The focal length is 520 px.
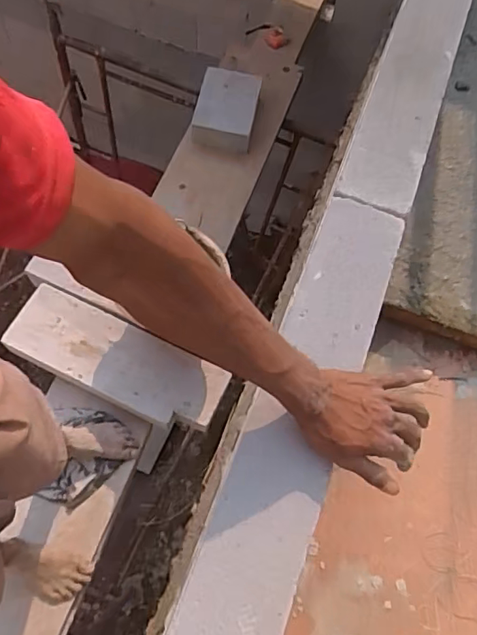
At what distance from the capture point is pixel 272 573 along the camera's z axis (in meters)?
0.514

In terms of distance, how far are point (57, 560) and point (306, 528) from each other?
973mm

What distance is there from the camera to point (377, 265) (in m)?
0.640

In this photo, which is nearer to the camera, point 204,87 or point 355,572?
point 355,572

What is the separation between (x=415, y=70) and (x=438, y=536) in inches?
28.11

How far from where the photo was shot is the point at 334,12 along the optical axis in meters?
2.428

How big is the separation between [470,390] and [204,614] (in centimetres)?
62.0

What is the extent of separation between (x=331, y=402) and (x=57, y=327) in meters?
1.068

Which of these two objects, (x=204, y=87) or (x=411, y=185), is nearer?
(x=411, y=185)

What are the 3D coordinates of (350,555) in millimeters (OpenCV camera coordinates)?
(167, 353, 811)

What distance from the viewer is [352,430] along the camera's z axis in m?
0.517

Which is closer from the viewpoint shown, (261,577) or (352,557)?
(261,577)

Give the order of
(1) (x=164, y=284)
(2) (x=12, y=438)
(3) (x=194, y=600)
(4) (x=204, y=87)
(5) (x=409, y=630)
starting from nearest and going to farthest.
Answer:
(1) (x=164, y=284) < (3) (x=194, y=600) < (2) (x=12, y=438) < (5) (x=409, y=630) < (4) (x=204, y=87)

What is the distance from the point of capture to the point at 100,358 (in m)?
1.402

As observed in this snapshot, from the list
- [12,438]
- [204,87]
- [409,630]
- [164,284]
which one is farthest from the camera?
[204,87]

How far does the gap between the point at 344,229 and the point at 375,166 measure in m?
0.111

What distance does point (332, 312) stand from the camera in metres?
0.611

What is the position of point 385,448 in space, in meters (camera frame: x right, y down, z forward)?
(0.144, 0.127, 0.527)

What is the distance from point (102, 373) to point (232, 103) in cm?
105.6

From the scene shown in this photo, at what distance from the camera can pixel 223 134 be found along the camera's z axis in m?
1.771

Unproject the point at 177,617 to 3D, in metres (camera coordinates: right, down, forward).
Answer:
(-0.058, 0.275, 0.502)

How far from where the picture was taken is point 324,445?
1.727ft

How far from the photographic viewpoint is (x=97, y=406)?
144.7 cm
